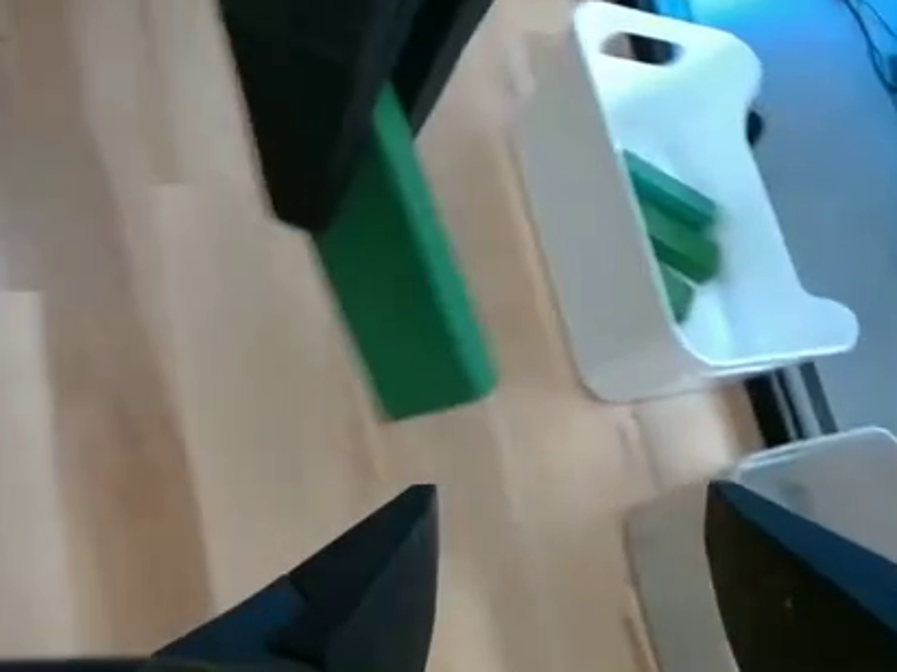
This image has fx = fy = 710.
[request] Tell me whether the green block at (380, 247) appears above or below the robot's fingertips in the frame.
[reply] above
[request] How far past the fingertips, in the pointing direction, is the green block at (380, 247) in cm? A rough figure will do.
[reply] roughly 8 cm
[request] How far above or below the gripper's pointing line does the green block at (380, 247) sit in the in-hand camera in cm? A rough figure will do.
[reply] up: 3 cm
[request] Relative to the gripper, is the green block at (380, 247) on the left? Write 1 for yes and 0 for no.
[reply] 1
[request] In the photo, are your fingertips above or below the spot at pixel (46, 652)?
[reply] above
